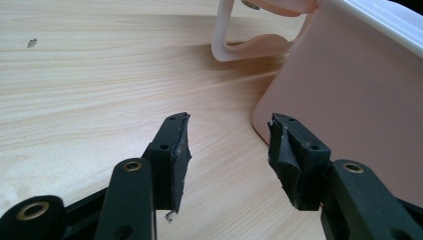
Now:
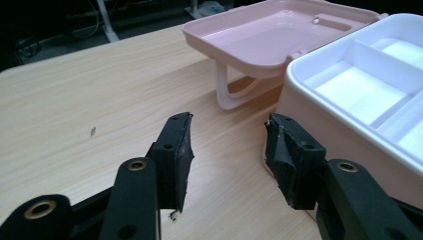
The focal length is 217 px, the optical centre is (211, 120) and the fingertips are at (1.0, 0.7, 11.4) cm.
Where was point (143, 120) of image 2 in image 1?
[110, 49]
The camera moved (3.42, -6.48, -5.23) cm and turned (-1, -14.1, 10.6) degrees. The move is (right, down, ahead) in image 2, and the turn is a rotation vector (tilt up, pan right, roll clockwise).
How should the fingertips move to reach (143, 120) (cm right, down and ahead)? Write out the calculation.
Match in image 1: (110, 49)
Lens distortion: small
With the camera's turn undone = (110, 49) rotated by (1, 14.1, -10.6) degrees = (158, 64)
Shift in y = 64 - 120 = -56 px
Pixels from centre = 64 - 120 = -56 px
Depth = (focal length × move down - pixels from centre × move ahead) / shift = (217 × (-6.48) - (-56) × (-5.23)) / (-56) = (-1406.16 - 292.88) / (-56) = -1699.04 / (-56) = 30.3 cm
Right of the camera = (x - centre x) × depth / focal length = (143 - 211) × 30.3 / 217 = -9.5 cm
Down from the camera = (y - centre y) × depth / focal length = (120 - 120) × 30.3 / 217 = 0.0 cm
From the fingertips = (right, down, depth) - fingertips = (-9.5, 0.0, 30.3) - (1.0, 0.7, 11.4) = (-10.5, -0.7, 18.9) cm
Is that point where the fingertips would close? no
